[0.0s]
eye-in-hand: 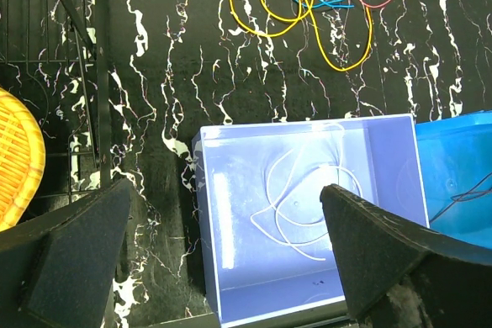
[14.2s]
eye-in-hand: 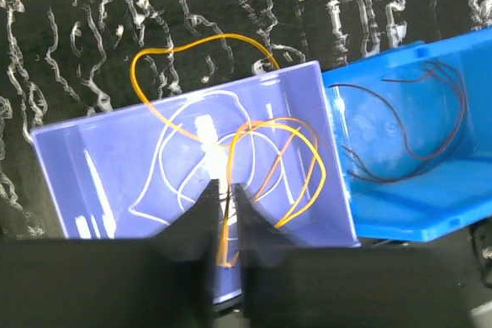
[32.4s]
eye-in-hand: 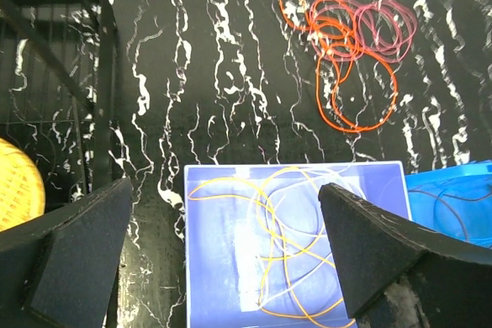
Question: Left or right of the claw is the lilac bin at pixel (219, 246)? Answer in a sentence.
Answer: Pretty sure it's left.

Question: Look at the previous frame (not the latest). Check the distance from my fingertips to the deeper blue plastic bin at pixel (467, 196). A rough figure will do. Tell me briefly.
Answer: roughly 26 cm

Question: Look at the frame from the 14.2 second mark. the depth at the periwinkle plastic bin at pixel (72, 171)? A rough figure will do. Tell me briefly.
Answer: Maybe 29 cm.

